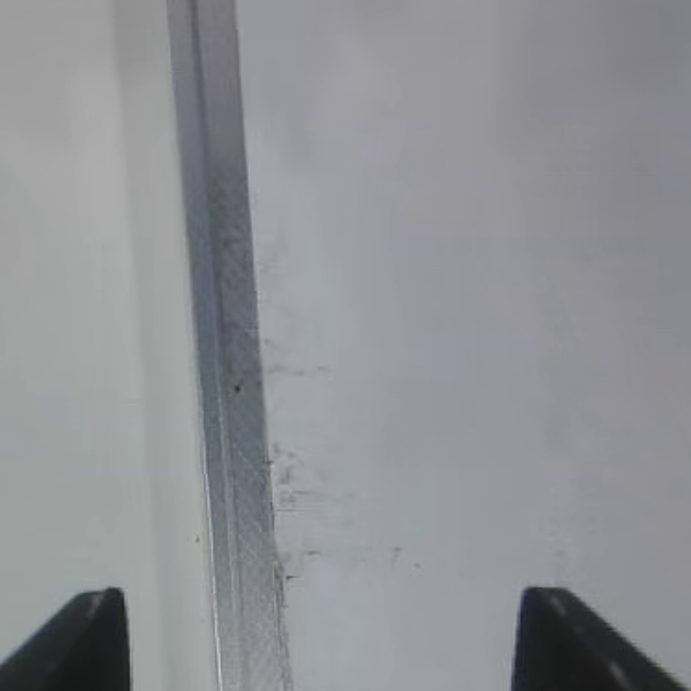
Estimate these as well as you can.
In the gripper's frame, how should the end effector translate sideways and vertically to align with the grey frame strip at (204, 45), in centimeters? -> The sideways and vertical offset from the gripper's axis to the grey frame strip at (204, 45) is 2.9 cm to the left and 7.7 cm up.
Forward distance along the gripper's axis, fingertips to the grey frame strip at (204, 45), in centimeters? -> In the pointing direction, the distance still to close between the jaws and the grey frame strip at (204, 45) is 15.4 cm.
